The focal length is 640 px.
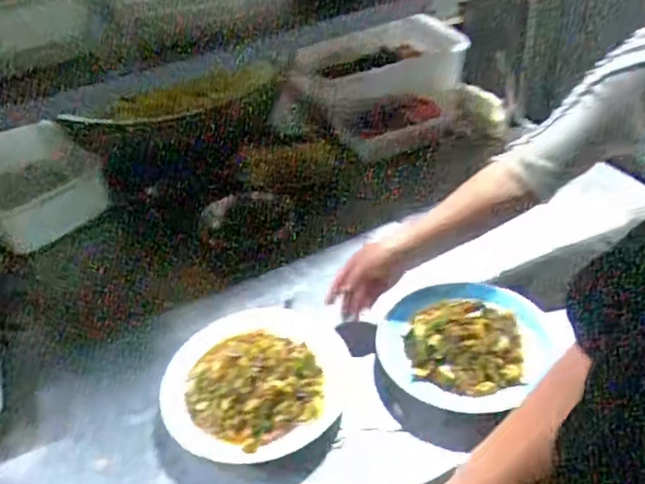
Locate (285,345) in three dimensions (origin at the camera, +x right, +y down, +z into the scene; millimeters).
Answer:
(-53, 147, 911)

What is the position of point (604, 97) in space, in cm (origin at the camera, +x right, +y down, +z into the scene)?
(40.9, -21.1, 92.9)

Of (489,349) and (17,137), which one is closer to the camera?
(489,349)

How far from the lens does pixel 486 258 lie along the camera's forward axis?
1.009 m

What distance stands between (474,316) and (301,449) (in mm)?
301

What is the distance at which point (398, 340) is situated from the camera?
90.9 cm

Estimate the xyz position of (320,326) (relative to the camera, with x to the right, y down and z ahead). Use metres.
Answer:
(-0.003, 0.128, 0.965)

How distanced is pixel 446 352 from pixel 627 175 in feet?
1.441

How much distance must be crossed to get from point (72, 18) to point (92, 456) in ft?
2.241

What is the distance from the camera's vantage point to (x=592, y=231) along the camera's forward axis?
1.055 meters

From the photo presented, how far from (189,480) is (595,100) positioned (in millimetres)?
769

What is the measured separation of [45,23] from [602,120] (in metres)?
0.926

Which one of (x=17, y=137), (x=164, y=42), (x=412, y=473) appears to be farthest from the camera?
(x=17, y=137)

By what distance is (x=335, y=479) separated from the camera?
0.788 m

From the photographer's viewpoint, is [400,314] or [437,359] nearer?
[437,359]

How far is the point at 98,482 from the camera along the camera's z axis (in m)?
0.824

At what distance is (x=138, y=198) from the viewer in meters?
1.001

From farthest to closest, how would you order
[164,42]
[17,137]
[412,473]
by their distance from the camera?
[17,137]
[164,42]
[412,473]

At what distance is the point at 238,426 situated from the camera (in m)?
0.832

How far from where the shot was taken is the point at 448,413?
820mm

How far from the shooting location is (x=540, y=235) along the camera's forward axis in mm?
1027

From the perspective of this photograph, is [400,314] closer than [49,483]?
No

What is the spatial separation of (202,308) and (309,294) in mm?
173
